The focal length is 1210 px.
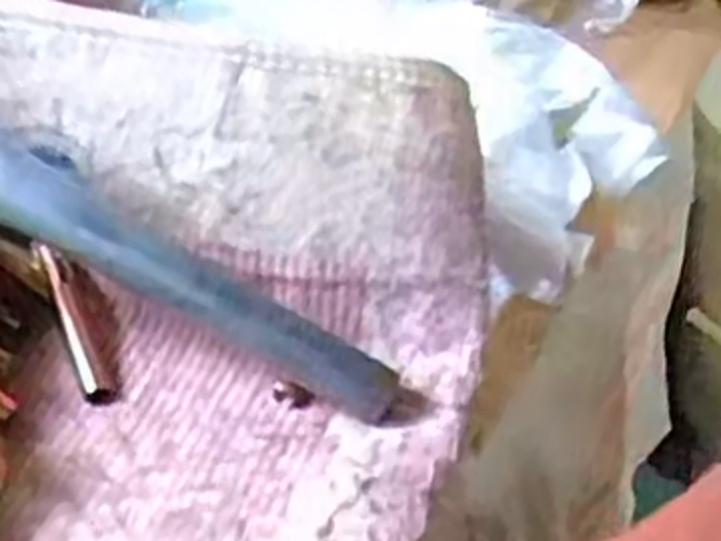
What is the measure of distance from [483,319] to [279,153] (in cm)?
11.1

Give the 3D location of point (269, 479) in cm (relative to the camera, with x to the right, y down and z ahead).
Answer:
(-3.5, 8.1, 47.5)

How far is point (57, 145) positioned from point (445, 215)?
0.543 feet

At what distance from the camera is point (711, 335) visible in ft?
3.580

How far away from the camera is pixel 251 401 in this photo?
1.656 ft

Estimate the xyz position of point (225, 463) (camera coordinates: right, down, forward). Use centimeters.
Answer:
(-5.2, 7.5, 48.0)

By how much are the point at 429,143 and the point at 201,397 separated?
143 mm

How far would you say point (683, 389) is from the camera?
3.867 ft

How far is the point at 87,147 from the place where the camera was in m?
0.512

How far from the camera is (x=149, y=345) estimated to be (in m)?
0.534

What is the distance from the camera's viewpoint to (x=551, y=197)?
0.627m

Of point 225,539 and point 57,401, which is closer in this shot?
point 225,539

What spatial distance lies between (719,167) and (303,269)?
1.778 ft

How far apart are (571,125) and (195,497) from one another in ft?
1.052

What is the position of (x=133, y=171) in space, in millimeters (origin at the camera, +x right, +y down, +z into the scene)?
(-94, -42, 512)

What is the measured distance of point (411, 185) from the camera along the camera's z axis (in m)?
0.510

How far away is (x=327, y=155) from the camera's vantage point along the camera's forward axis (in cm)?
49.9

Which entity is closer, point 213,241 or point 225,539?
point 225,539

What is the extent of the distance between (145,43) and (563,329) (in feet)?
0.934

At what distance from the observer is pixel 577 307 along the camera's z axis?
67.6cm
